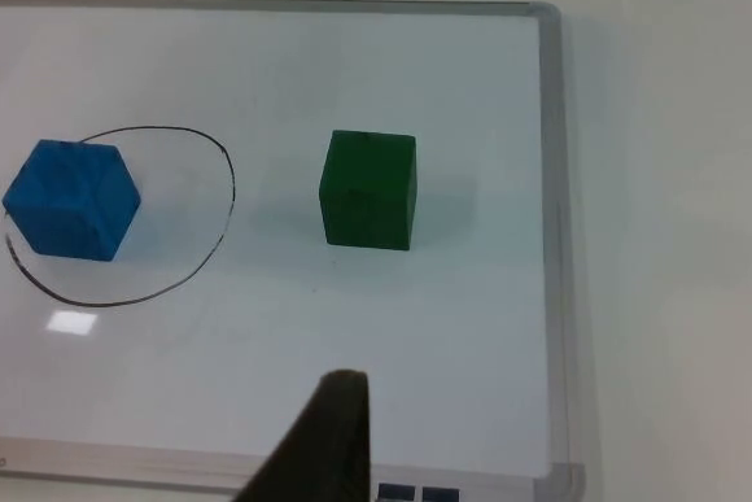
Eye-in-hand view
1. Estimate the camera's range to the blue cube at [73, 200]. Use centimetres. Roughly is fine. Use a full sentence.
The distance from the camera to the blue cube at [73, 200] is 44 cm.
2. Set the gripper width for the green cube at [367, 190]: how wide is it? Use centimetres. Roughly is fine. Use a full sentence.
From the image, the width of the green cube at [367, 190] is estimated at 5 cm.
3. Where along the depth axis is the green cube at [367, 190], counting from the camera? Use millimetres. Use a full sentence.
The camera is separated from the green cube at [367, 190] by 432 mm.
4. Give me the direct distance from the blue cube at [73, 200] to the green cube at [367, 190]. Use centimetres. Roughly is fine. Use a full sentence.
The distance separating the blue cube at [73, 200] and the green cube at [367, 190] is roughly 16 cm.
